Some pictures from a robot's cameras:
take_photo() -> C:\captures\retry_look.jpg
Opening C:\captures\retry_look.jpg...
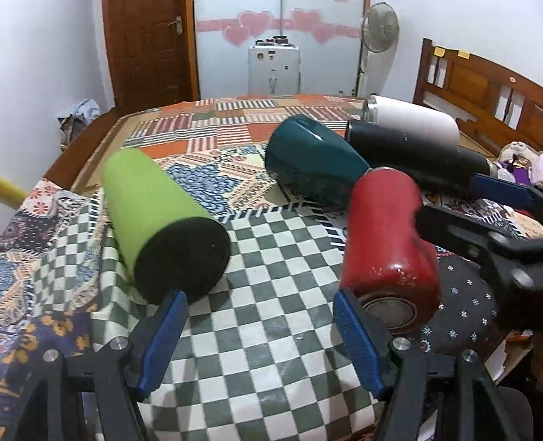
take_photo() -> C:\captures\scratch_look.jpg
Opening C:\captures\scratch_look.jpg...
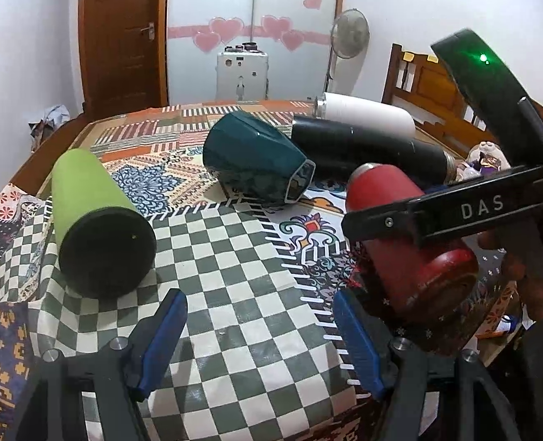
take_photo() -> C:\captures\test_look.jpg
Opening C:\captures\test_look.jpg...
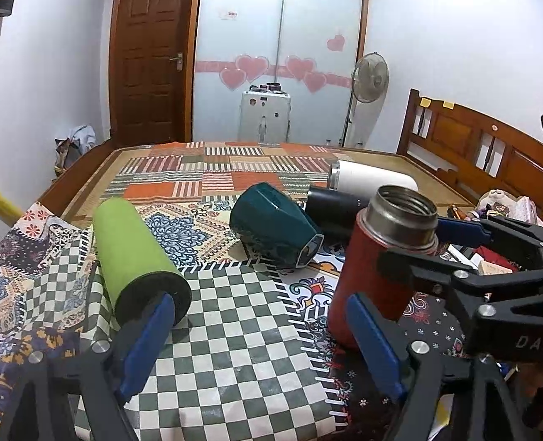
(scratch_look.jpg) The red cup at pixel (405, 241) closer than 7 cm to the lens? No.
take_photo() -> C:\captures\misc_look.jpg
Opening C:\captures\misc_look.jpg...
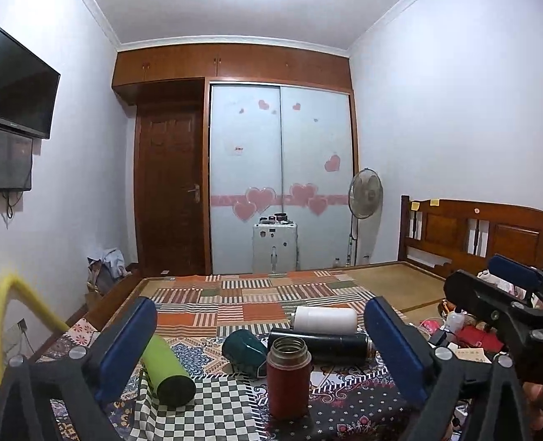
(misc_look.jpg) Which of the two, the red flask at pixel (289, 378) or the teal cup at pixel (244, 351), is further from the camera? The teal cup.
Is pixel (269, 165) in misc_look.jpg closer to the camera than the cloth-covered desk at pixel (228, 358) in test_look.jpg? No.
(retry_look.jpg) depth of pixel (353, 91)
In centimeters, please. 212.8 cm.
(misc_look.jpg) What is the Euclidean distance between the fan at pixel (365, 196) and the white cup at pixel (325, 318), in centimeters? 174.9 cm.
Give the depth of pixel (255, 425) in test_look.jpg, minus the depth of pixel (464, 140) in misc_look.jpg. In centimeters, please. -104.5 cm.
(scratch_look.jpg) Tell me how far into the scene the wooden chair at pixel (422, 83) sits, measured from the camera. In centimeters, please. 124.1 cm.
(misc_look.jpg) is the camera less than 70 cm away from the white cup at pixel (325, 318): Yes.
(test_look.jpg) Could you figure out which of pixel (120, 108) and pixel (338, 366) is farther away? Pixel (120, 108).
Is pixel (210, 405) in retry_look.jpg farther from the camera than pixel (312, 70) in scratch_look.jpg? No.
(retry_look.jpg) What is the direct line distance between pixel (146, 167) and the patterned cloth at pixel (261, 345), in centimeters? 16.2 cm.
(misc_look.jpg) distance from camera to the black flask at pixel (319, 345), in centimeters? 42.7 cm.
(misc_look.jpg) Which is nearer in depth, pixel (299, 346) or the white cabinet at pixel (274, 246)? Pixel (299, 346).
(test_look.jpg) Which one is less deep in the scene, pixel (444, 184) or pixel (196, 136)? Pixel (444, 184).
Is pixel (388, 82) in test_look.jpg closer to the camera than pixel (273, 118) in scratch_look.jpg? No.
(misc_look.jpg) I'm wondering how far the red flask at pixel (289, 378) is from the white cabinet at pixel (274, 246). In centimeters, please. 182.5 cm.
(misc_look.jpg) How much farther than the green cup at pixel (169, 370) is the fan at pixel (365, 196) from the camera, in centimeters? 173.0 cm.
